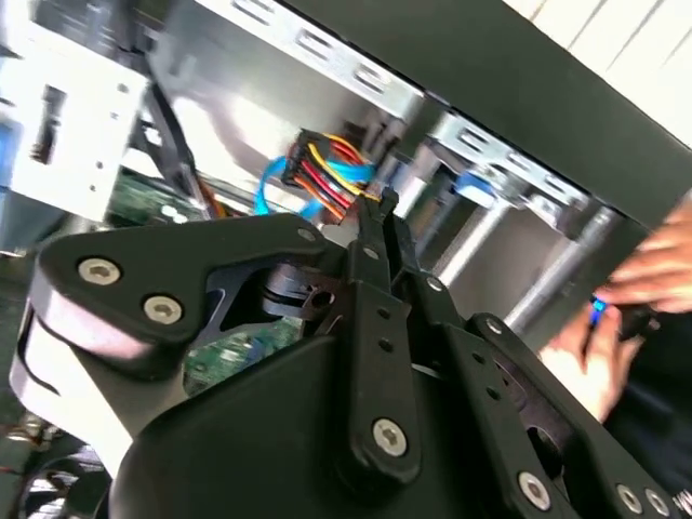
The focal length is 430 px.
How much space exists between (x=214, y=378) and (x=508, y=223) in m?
0.306

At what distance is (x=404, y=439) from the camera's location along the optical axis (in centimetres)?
6.5

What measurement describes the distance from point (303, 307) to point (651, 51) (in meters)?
0.376

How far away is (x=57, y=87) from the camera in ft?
0.466

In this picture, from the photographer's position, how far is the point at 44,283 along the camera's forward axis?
64 mm

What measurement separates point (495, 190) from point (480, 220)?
17 millimetres

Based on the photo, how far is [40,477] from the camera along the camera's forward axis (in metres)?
0.334

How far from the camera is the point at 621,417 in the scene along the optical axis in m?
0.544

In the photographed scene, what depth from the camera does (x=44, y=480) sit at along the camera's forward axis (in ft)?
1.104

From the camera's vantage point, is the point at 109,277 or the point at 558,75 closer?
the point at 109,277

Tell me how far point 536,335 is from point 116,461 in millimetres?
204

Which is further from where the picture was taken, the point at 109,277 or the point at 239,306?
the point at 239,306

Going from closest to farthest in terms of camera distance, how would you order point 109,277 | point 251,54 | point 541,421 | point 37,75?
point 109,277 < point 541,421 < point 37,75 < point 251,54

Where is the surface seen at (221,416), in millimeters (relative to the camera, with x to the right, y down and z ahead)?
(-18, 23, 62)

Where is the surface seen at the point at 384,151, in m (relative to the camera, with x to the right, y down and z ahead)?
(0.023, -0.061, 0.249)

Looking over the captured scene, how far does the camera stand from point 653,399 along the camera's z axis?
52.7cm

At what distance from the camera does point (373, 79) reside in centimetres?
14.9

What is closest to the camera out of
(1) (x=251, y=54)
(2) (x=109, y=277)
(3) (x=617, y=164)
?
(2) (x=109, y=277)

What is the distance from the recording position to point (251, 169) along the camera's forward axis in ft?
1.092

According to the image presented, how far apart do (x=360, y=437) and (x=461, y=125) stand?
133 mm

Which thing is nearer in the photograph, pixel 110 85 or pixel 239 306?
pixel 239 306

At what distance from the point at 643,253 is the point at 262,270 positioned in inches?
16.46

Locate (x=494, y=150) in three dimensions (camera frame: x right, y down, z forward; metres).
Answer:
(0.059, -0.042, 0.169)
